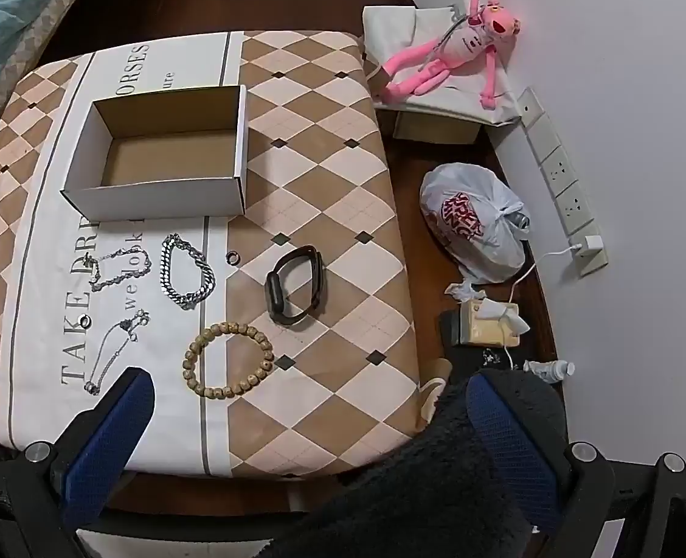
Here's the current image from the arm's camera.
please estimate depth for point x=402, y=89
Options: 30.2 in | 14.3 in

30.2 in

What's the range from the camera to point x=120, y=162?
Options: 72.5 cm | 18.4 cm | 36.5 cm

36.5 cm

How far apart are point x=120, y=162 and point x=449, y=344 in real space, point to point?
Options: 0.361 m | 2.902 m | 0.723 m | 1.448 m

0.723 m

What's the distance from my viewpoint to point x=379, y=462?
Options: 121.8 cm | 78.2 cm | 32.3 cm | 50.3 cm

32.3 cm

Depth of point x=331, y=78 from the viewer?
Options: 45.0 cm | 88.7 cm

45.0 cm

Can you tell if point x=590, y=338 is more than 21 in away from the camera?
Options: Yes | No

Yes

